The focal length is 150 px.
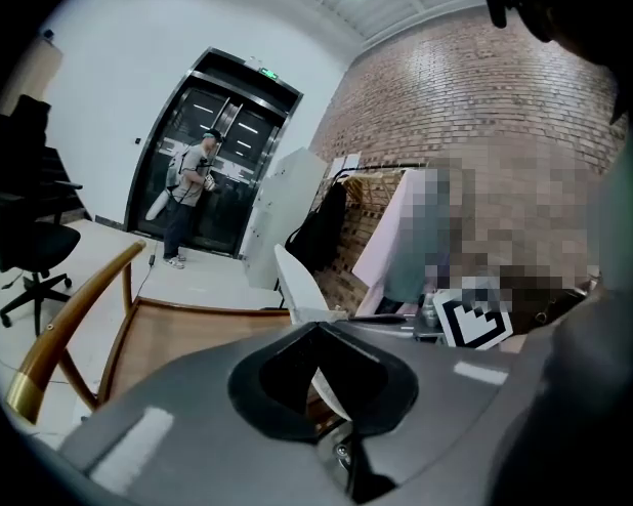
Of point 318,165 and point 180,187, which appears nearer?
point 180,187

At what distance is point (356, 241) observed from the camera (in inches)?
49.78

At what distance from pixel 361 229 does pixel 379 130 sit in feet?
3.611

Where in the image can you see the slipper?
(296, 283)

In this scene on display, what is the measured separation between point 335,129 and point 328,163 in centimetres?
68.2

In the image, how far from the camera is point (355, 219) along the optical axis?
1.323m

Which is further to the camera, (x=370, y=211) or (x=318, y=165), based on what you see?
(x=318, y=165)

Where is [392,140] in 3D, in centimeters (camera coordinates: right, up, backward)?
(69.2, 101.5, -113.3)

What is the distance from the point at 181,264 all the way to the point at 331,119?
10.382 feet

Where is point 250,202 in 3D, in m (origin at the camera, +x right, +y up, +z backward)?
(-1.152, 0.886, -2.503)

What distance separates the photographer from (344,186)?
1.035 m

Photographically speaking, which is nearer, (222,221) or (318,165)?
(318,165)

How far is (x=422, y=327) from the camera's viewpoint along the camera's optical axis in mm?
135

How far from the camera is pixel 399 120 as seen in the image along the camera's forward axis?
42.90 inches

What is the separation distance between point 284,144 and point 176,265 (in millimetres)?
2480

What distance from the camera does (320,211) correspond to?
104.1cm

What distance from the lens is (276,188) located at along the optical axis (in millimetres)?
1877

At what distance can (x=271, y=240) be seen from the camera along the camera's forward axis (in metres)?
1.817

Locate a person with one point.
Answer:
(192, 192)
